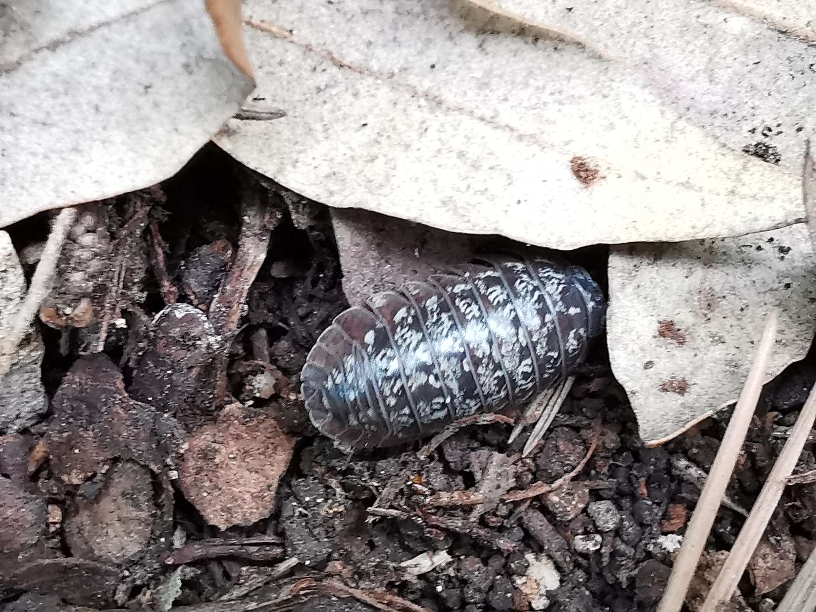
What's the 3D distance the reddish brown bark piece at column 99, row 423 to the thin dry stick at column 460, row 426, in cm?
About 2.1 centimetres, straight-line.
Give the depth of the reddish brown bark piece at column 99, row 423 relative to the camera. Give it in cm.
5.8 centimetres.
